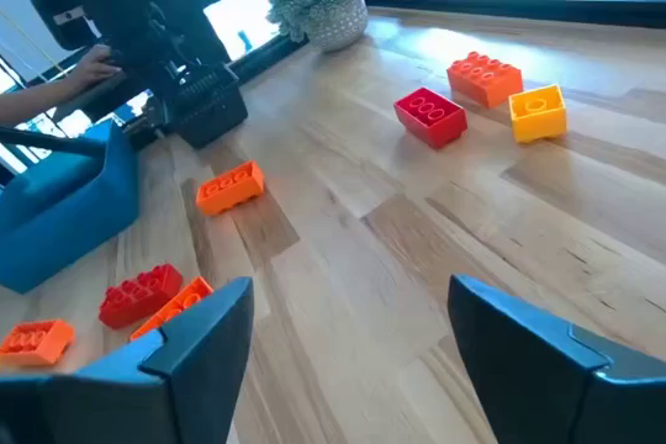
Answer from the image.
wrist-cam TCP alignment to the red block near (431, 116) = right 3in, up 1in
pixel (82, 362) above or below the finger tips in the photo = below
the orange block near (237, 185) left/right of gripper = left
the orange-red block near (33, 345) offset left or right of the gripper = left 10in
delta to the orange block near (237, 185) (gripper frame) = left 3in, down 2in, forward 11in
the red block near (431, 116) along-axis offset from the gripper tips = 9in
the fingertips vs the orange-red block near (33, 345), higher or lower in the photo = higher
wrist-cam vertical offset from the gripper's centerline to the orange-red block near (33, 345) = down 6in
